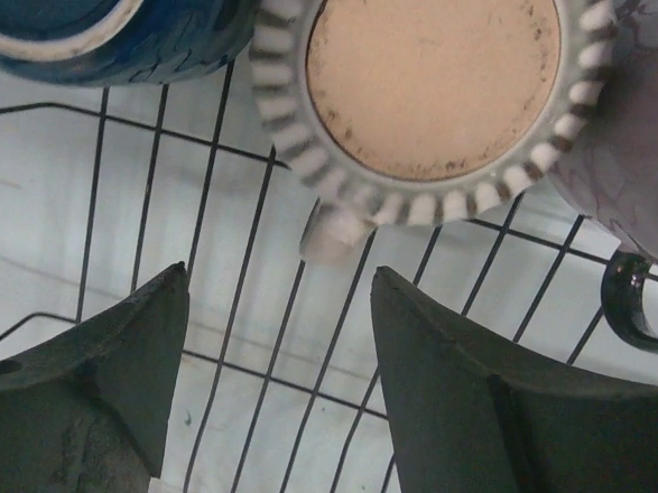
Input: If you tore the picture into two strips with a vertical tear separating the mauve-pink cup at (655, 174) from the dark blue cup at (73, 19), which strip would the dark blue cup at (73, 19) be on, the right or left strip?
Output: Left
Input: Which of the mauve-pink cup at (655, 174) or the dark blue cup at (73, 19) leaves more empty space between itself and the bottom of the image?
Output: The dark blue cup
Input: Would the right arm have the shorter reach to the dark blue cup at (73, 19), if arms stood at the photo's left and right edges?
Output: No
